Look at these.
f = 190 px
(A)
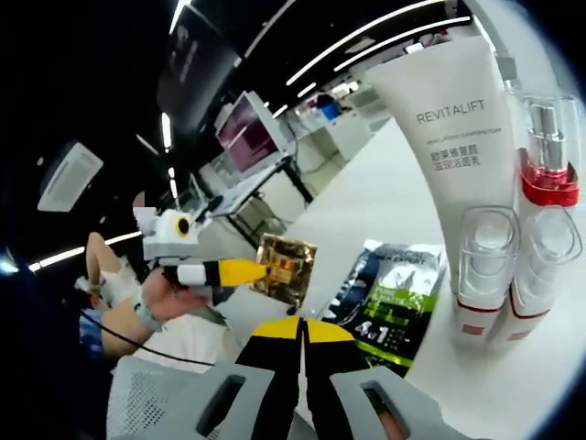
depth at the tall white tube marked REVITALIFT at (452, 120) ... 5.1 centimeters.
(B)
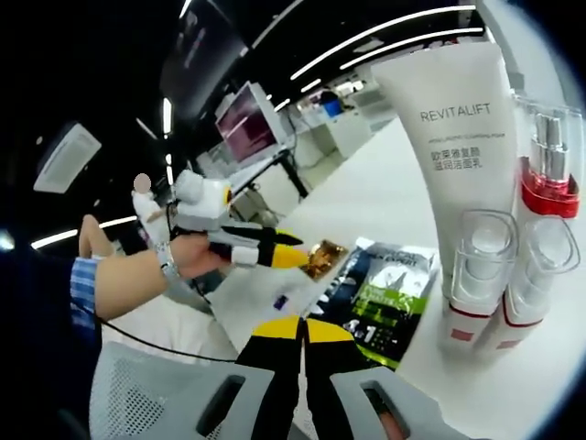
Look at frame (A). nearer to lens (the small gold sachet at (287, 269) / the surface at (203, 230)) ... The small gold sachet at (287, 269).
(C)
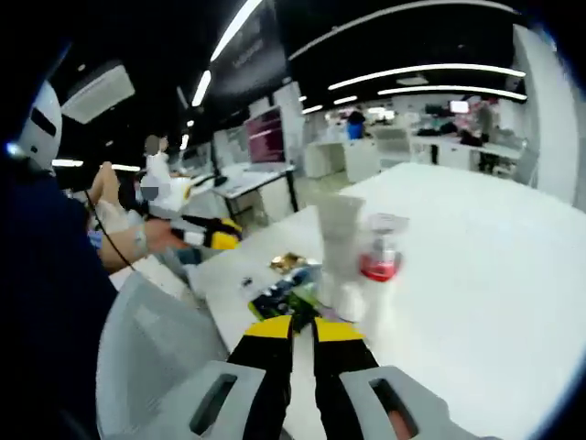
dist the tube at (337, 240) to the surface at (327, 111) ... 496.3 centimeters.
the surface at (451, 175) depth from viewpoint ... 71.3 centimeters.
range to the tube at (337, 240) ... 19.3 centimeters.
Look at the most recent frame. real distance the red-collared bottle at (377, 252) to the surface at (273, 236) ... 40.9 centimeters.
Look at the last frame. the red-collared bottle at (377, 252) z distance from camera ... 16.2 centimeters.
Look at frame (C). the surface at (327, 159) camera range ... 349.5 centimeters.
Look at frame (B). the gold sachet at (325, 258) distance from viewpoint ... 27.5 centimeters.
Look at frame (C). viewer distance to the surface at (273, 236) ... 54.2 centimeters.
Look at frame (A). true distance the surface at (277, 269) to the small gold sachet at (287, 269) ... 1.0 centimeters.
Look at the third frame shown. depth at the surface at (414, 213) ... 48.7 centimeters.
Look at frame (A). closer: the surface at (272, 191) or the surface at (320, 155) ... The surface at (272, 191).
